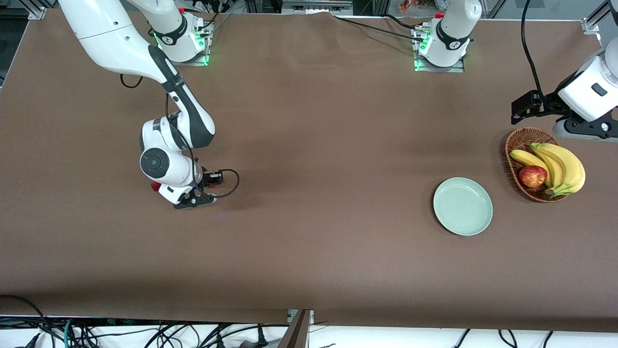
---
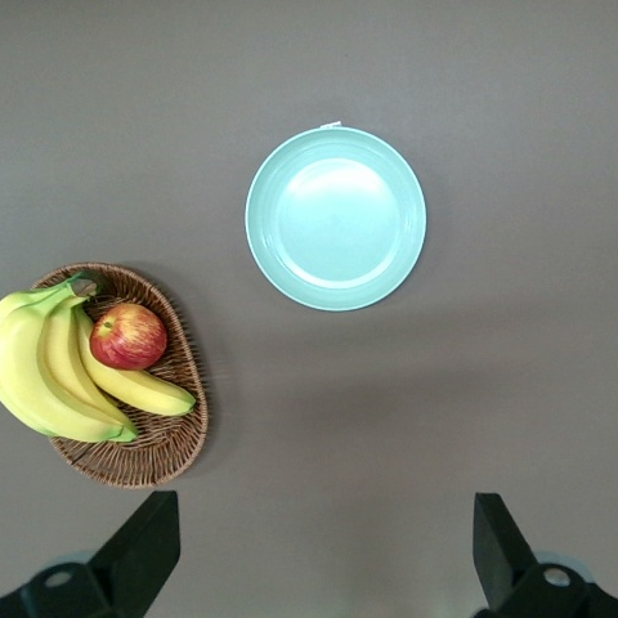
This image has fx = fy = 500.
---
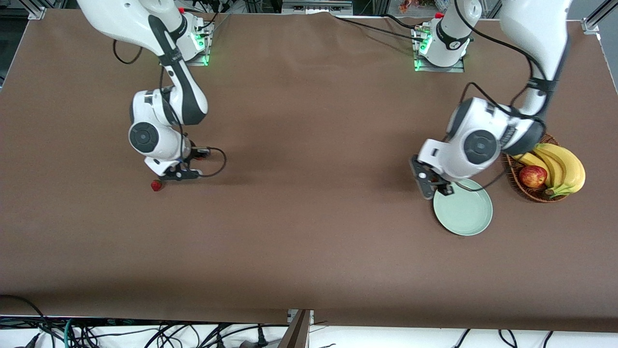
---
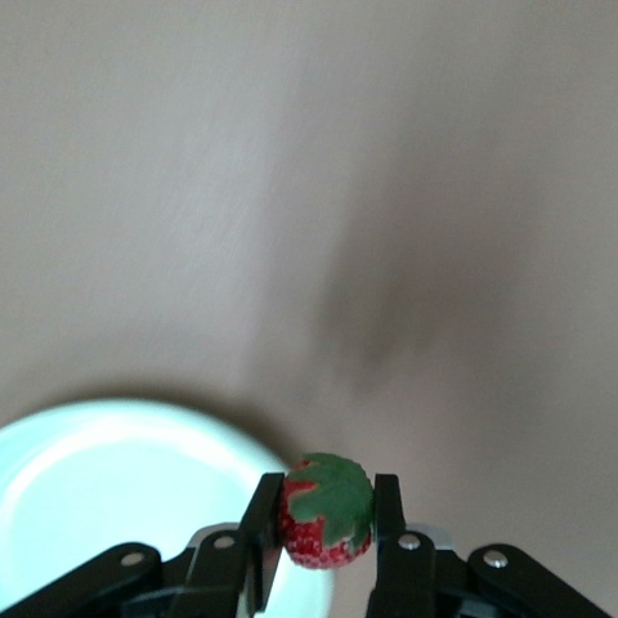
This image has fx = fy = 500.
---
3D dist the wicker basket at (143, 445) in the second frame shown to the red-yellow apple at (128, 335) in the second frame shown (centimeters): 17.0
